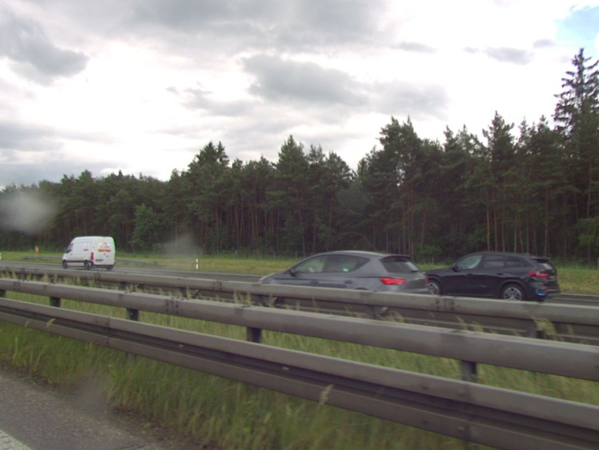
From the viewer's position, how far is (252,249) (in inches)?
3122

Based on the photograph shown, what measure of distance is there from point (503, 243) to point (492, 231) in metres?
1.52

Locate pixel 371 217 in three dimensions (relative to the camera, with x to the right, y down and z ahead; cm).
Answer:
(808, -85, 6074)

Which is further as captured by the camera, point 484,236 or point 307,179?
point 307,179

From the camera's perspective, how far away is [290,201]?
64.4 m

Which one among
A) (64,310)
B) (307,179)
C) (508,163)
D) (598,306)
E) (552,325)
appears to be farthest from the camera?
(307,179)

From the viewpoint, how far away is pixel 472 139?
183 ft

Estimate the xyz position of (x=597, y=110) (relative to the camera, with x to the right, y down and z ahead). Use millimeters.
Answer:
(30471, -11409, 54706)

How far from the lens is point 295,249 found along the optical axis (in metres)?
68.1

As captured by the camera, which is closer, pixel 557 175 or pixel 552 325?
pixel 552 325

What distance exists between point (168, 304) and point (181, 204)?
237 ft

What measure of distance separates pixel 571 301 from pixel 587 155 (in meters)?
47.9

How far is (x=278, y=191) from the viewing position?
6772 cm

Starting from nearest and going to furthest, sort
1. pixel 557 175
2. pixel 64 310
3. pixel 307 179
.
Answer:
pixel 64 310 → pixel 557 175 → pixel 307 179

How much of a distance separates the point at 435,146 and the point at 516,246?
41.4 ft

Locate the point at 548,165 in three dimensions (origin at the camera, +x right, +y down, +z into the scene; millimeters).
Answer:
(21120, -4894, 45349)

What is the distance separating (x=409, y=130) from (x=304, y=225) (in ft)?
56.8

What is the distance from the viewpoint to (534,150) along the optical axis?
46.9 meters

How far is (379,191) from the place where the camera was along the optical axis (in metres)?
56.6

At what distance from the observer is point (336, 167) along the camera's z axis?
208 ft

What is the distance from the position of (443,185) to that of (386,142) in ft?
27.0

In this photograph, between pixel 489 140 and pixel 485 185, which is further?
pixel 489 140

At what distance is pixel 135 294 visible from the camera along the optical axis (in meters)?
9.18
